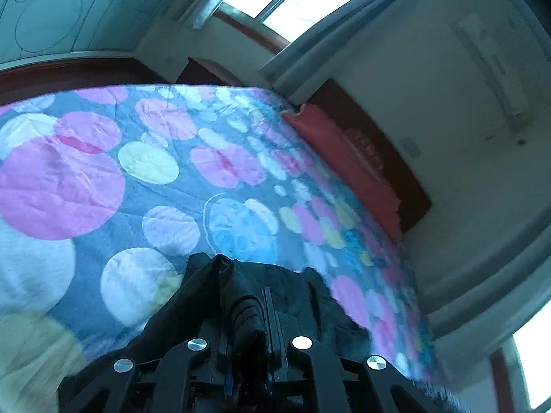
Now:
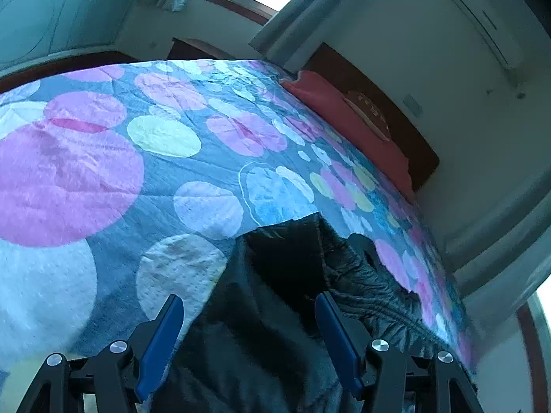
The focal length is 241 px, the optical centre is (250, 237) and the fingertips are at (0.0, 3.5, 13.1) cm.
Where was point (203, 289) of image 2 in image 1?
[151, 290]
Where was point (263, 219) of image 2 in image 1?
[217, 244]
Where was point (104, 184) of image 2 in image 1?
[91, 199]
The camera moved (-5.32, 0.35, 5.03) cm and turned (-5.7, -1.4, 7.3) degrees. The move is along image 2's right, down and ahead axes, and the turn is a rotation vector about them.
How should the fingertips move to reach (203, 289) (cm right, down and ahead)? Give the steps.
In image 1: (151, 290)
Lens distortion: too large to triangulate
Depth by eye ≈ 18.5 cm
Right of the camera = (x - centre x) * depth / focal length = (203 - 250) * 18.5 / 241 = -3.6 cm
Down from the camera = (y - centre y) * depth / focal length = (289 - 237) * 18.5 / 241 = 4.0 cm
Offset = (right, down, depth) - fingertips = (-3.6, 4.0, 18.5) - (0.0, 3.5, 13.1) = (-3.6, 0.5, 5.4) cm
Would the fingertips close on that exact spot? no
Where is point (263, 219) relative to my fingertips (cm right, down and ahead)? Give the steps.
In image 1: (217, 244)
Lens distortion: small
Without the rotation = (217, 244) rotated by (5.7, 1.4, -7.3) degrees = (223, 224)
Parallax in x = 223 - 263 = -40 px
Pixels from centre = 223 - 250 = -27 px
Depth = (focal length * move right - pixels from centre * move ahead) / parallax = (241 * (-5.32) - (-27) * 5.03) / (-40) = (-1282.12 - (-135.81)) / (-40) = -1146.31 / (-40) = 28.7 cm
Right of the camera = (x - centre x) * depth / focal length = (263 - 250) * 28.7 / 241 = 1.5 cm
Down from the camera = (y - centre y) * depth / focal length = (219 - 237) * 28.7 / 241 = -2.1 cm
Offset = (right, down, depth) - fingertips = (1.5, -2.1, 28.7) - (0.0, 3.5, 13.1) = (1.5, -5.6, 15.6) cm
Would the fingertips close on that exact spot? no
